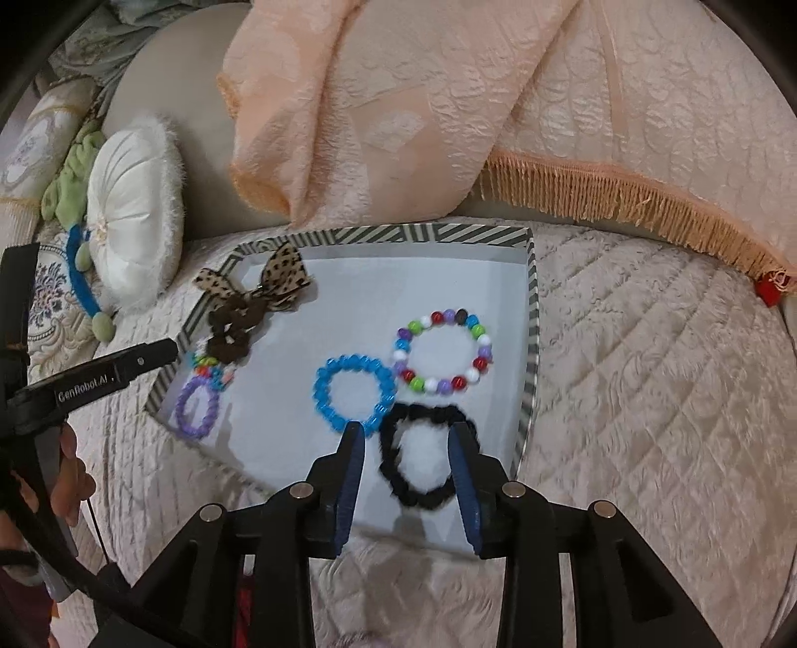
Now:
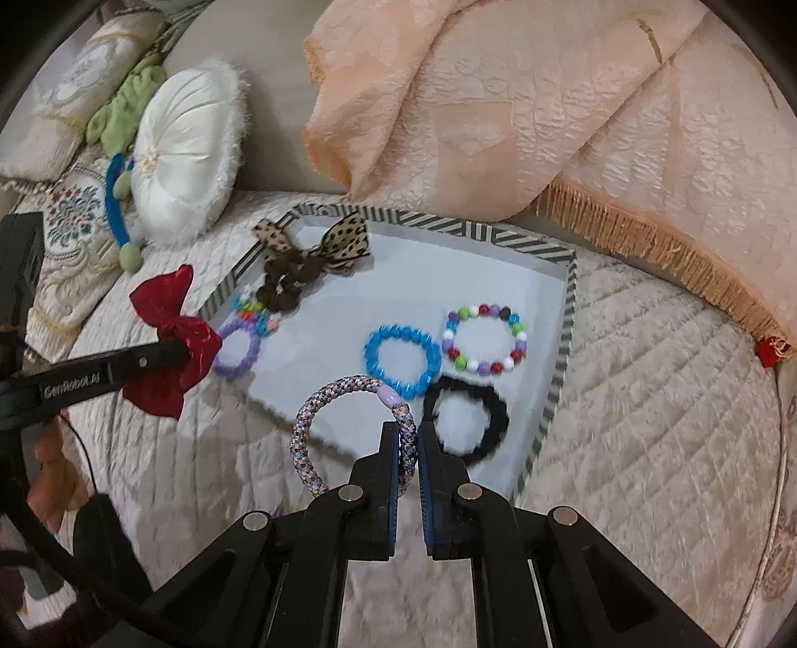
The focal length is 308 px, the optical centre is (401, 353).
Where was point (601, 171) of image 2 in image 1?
[541, 131]
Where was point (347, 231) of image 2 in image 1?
[283, 263]
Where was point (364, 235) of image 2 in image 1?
[300, 263]
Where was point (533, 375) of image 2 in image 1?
[505, 381]
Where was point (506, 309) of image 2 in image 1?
[462, 312]
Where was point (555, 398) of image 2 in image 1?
[528, 408]
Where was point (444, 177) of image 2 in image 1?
[375, 182]
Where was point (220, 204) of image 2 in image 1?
[172, 259]
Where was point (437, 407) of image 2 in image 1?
[397, 441]
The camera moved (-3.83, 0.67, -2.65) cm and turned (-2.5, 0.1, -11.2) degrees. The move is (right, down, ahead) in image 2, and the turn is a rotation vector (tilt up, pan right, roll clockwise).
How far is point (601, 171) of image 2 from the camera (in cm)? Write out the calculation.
In image 1: (541, 131)
Lens distortion: too large to triangulate
Depth ~ 19.7 cm
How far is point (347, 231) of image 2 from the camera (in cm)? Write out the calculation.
In image 1: (283, 263)
Lens distortion: too large to triangulate
Depth ~ 29.0 cm
